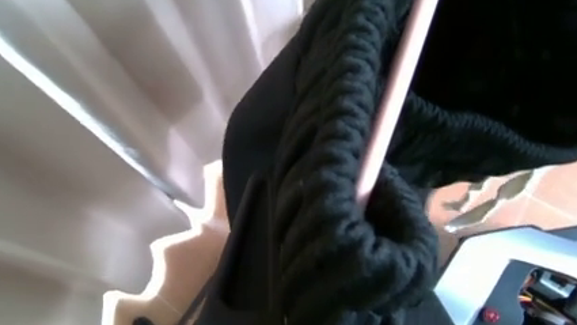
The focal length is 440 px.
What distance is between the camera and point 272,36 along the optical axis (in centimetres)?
132.6

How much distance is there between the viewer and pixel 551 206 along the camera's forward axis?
4.213 feet

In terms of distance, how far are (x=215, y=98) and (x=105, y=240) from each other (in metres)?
0.444

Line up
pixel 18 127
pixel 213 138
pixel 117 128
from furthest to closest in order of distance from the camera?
1. pixel 213 138
2. pixel 117 128
3. pixel 18 127

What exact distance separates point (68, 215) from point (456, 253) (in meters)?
0.851

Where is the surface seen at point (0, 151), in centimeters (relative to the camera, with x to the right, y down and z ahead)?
(-46.4, -1.8, 69.1)

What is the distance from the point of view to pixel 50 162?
30.77 inches

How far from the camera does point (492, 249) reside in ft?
3.237

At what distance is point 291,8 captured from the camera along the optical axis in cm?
126.5

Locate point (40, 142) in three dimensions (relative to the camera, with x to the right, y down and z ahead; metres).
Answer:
(-0.419, -0.035, 0.729)

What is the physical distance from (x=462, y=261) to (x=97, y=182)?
32.12 inches

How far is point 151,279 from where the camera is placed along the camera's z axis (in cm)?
128.7

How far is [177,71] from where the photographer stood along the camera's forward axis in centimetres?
92.9

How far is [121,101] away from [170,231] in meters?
0.551

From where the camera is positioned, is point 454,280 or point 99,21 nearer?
point 99,21

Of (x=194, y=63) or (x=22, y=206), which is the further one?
(x=194, y=63)

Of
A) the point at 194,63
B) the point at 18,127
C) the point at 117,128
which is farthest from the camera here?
the point at 194,63

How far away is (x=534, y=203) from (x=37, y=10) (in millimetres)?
1304

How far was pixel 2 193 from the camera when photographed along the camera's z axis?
71.0cm

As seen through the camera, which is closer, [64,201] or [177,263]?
[64,201]

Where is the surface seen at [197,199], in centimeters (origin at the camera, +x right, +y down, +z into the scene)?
(-26.6, 10.8, 127.8)

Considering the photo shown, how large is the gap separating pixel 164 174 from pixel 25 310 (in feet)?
1.400

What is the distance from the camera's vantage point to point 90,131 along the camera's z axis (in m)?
0.791
